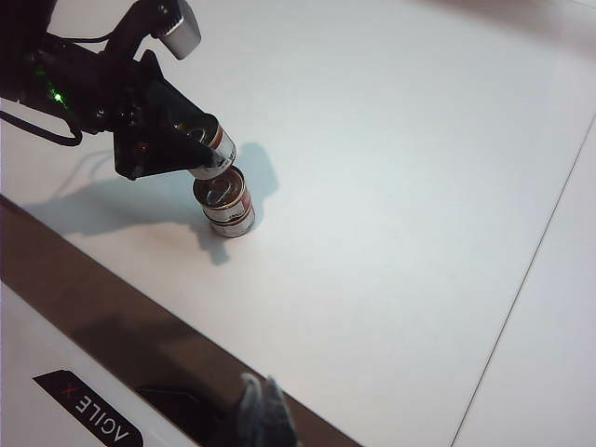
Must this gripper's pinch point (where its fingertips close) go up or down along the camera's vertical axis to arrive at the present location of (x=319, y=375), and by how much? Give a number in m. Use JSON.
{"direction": "down", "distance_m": 0.113}

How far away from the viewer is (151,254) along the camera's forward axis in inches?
19.07

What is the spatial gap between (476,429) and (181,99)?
15.96 inches

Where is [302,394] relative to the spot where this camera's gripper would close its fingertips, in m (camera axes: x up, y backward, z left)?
(-0.128, -0.311, -0.008)

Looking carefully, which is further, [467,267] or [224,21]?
[224,21]

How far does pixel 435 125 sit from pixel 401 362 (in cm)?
30.5

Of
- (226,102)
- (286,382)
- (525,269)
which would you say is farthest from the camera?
(226,102)

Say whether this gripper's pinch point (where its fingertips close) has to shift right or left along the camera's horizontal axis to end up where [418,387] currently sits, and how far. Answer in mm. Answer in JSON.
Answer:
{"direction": "right", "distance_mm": 118}

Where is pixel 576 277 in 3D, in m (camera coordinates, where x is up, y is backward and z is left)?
(-0.058, -0.447, -0.288)

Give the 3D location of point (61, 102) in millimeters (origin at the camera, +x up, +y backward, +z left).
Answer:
(87, -309, 175)

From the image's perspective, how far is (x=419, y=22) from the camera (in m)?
0.64

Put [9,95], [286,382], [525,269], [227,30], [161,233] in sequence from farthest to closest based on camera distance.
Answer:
[227,30], [161,233], [525,269], [286,382], [9,95]

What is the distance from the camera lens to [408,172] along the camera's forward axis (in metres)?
0.52

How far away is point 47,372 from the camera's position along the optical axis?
0.43 metres

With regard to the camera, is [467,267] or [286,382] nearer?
[286,382]

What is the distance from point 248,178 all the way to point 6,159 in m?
0.32

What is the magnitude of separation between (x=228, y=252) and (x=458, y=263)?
255 millimetres

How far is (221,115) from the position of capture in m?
0.58

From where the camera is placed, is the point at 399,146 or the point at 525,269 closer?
the point at 525,269

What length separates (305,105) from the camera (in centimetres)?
57.8

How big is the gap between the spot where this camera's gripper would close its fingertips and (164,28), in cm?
27.4

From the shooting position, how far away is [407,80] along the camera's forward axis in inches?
23.21

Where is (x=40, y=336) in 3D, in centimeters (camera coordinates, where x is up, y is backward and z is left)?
(-12.0, -44.7, 27.6)

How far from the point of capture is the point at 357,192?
510 millimetres

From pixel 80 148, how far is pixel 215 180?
0.800ft

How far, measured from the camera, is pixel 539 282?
0.45m

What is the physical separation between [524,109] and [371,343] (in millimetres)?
371
